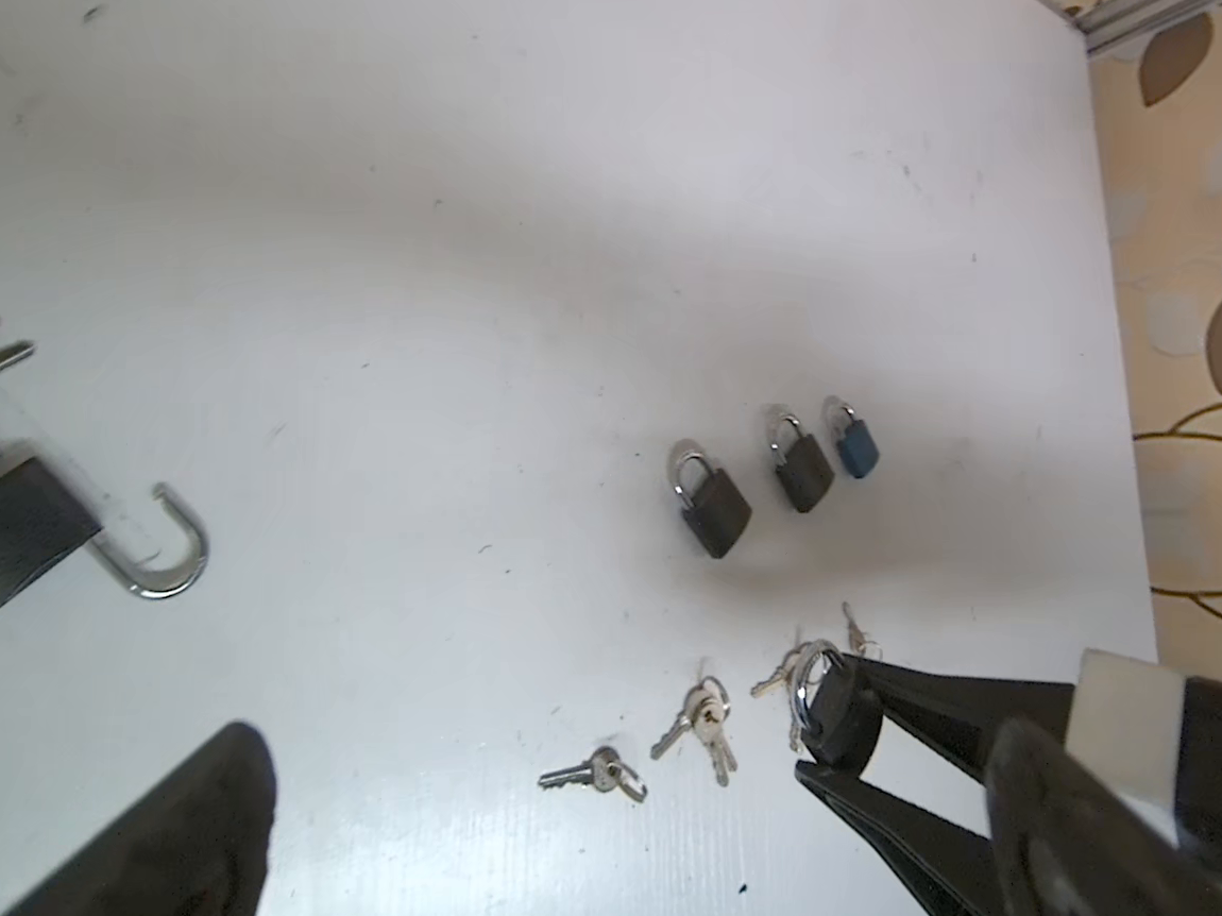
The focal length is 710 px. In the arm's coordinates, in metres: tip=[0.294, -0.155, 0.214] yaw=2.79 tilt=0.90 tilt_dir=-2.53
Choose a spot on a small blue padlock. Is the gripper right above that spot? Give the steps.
Small blue padlock: pixel (852, 437)
Spot straight below the gripper: (295, 629)
Gap right in the image ≈ 0.296 m
Gap up in the image ≈ 0.085 m
Image right, in the arm's axes = (cos(yaw), sin(yaw)) = (cos(2.79), sin(2.79)) = (-0.939, 0.344)
Image up, in the arm's axes = (-sin(yaw), cos(yaw)) = (-0.344, -0.939)
Move = gap right × image right + gap up × image up = 0.296 × (-0.939, 0.344) + 0.085 × (-0.344, -0.939) = (-0.307, 0.022) m
Target = tip + move = (0.294, -0.155) + (-0.307, 0.022) = (-0.013, -0.133) m
Distance to move = √((-0.307)² + 0.022²) = 0.308 m
Lined up (within 0.02 m)? 0.308 ≥ 0.02, so no
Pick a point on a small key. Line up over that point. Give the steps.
Small key: pixel (605, 769)
Spot straight below the gripper: (295, 629)
Gap right in the image ≈ 0.131 m
Gap up in the image ≈ -0.063 m
Image right, in the arm's axes = (cos(yaw), sin(yaw)) = (cos(2.79), sin(2.79)) = (-0.939, 0.344)
Image up, in the arm's axes = (-sin(yaw), cos(yaw)) = (-0.344, -0.939)
Move = gap right × image right + gap up × image up = 0.131 × (-0.939, 0.344) + (-0.063) × (-0.344, -0.939) = (-0.101, 0.104) m
Target = tip + move = (0.294, -0.155) + (-0.101, 0.104) = (0.193, -0.051) m
Distance to move = √((-0.101)² + 0.104²) = 0.145 m
Lined up already (within 0.02 m)? 0.145 ≥ 0.02, so no
